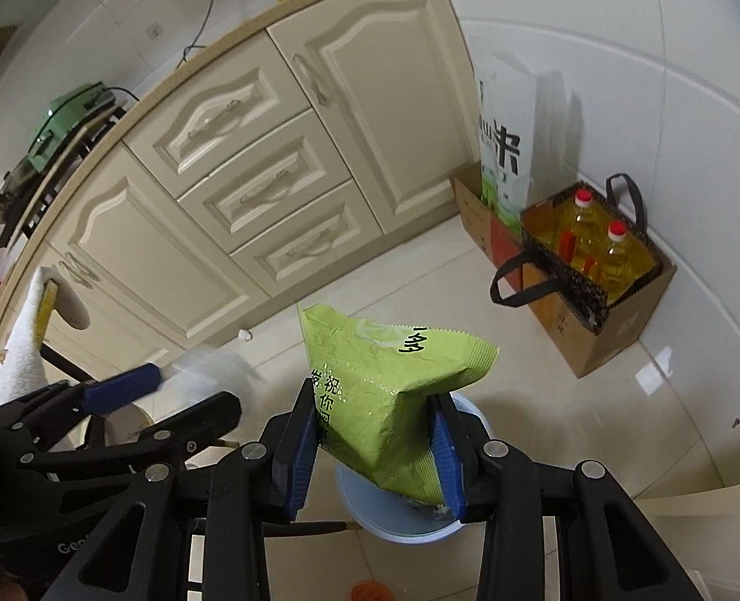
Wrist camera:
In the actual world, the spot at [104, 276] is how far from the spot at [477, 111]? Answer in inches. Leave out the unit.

44.1

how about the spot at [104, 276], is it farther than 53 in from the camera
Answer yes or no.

no

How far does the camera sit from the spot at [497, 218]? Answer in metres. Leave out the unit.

0.680

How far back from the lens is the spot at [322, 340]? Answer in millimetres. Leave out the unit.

108

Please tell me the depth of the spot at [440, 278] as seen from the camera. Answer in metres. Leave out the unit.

0.895

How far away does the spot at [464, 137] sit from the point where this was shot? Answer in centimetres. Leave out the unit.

77.9

